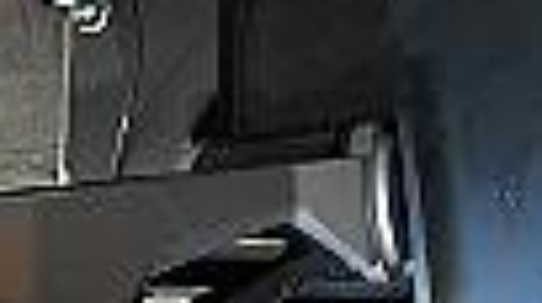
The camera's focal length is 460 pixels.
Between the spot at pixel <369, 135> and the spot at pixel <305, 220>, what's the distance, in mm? They're about 109 mm apart.
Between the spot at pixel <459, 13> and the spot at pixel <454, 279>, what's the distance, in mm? They're about 220 mm apart.
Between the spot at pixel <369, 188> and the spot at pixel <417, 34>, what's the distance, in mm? They're about 164 mm apart.
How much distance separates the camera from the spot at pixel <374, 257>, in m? Looks like 0.319 m.
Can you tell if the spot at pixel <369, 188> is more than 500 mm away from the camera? no
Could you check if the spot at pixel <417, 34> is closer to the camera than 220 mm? no
